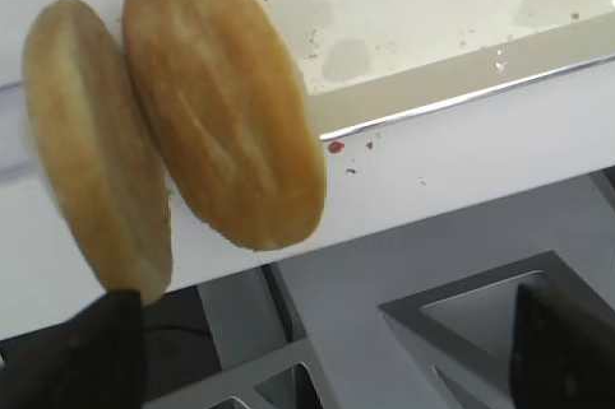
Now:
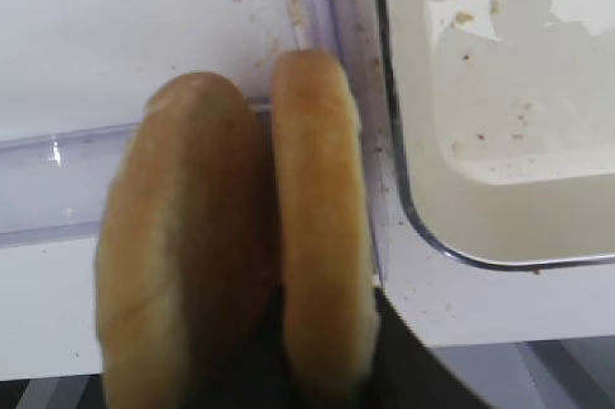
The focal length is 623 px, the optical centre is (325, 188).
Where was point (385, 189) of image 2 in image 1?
hidden
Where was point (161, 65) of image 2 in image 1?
hidden
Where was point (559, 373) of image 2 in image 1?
[425, 333]
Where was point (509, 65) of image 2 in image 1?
[295, 2]
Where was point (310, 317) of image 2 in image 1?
moved
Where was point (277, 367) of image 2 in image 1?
on the gripper
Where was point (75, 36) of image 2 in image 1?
out of view
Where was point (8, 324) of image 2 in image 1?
out of view
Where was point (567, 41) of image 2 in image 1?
out of view
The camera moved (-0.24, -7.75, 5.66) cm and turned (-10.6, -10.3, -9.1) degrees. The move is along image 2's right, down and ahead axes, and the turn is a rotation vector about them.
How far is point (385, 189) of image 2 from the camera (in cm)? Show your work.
In image 1: hidden, so can't triangulate
Depth by eye ≈ 18.4 cm
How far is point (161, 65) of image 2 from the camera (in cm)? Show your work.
In image 1: hidden, so can't triangulate
Depth by eye ≈ 16.3 cm
